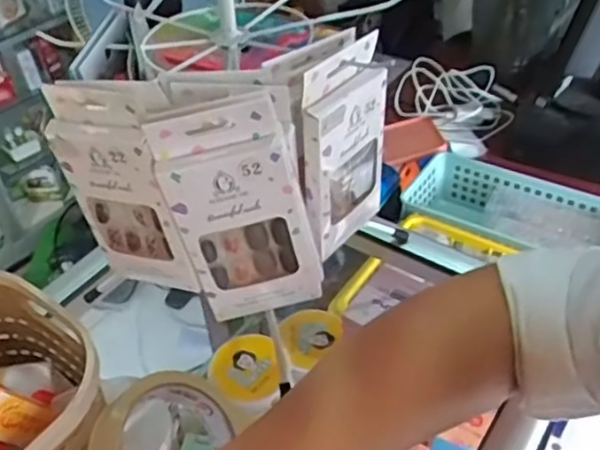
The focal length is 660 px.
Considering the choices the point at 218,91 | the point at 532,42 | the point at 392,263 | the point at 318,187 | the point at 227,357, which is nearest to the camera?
the point at 218,91

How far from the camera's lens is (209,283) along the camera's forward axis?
0.40 m

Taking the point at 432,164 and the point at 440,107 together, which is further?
the point at 440,107

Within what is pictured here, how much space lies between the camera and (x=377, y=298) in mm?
601

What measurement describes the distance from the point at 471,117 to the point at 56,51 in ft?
4.08

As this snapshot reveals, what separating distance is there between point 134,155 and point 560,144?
0.82 m

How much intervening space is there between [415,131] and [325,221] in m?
0.63

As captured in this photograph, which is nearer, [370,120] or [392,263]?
[370,120]

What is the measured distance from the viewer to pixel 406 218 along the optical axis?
34.32 inches

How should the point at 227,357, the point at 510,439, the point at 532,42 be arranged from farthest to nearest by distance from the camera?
the point at 532,42 → the point at 227,357 → the point at 510,439

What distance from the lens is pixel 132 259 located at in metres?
0.43

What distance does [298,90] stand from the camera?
0.40 meters

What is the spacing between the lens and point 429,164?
0.92 m

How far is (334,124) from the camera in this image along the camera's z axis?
387mm

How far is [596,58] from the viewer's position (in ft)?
2.92

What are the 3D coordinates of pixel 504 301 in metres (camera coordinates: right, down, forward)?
(0.125, 0.047, 0.400)

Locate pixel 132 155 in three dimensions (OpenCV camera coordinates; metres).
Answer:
(-0.092, -0.038, 0.362)

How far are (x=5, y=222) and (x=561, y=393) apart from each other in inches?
72.91

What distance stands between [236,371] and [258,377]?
24mm

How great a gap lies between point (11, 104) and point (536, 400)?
1.77 meters

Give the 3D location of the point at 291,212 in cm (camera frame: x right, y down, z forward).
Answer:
(-0.5, -0.7, 37.2)

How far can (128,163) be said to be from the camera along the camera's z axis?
36.8cm

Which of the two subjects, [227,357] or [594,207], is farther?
[594,207]
